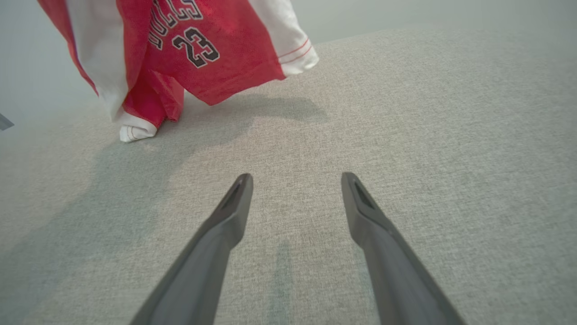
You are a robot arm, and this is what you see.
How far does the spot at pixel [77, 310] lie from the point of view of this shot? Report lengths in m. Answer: 0.141 m.
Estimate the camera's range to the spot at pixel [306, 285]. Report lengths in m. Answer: 0.128 m.
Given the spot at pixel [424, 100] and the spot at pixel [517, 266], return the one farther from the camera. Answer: The spot at pixel [424, 100].
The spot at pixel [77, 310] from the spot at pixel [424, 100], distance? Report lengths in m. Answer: 0.320 m.
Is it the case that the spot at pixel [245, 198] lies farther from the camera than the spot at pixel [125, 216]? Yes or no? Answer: No.
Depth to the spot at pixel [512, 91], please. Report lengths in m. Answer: 0.198 m.
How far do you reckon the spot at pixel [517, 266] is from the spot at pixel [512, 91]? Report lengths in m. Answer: 0.170 m.
